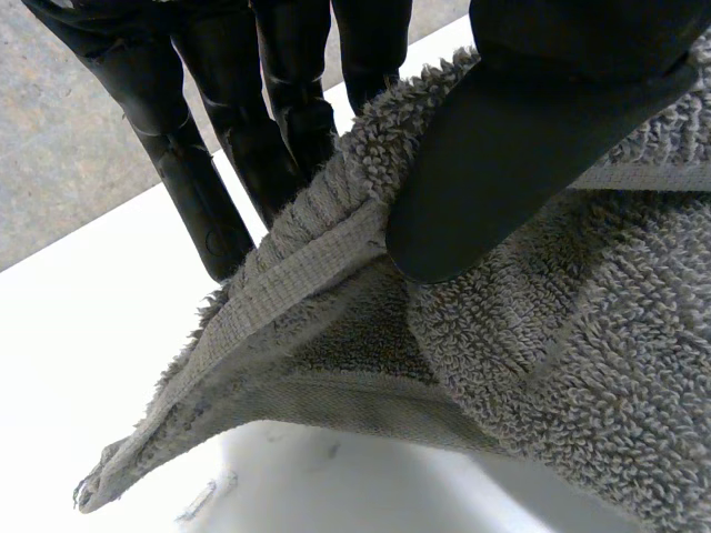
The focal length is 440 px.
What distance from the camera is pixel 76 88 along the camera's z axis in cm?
56.4

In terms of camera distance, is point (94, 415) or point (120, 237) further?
point (120, 237)

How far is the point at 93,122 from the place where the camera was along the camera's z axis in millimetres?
585

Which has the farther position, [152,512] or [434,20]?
[434,20]

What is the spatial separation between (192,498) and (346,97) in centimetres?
57.7

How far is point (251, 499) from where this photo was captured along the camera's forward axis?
16.1 centimetres

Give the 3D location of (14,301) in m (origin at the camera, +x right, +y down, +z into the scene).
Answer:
(-0.357, 0.033, 0.452)

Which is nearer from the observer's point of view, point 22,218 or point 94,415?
point 94,415

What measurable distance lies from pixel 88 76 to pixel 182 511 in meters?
0.60

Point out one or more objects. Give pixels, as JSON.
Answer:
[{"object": "hem", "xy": [316, 261]}]

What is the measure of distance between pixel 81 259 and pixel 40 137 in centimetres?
21.0

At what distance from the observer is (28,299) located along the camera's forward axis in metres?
0.44

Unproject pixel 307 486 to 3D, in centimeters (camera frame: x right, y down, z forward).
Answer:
(-1.8, 7.9, 15.8)

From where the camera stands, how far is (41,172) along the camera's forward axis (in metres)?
0.57

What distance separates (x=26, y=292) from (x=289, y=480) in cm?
44.8

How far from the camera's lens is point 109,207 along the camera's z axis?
2.052 feet

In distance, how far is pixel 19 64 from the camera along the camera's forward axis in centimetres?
53.0

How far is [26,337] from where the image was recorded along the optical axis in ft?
1.18
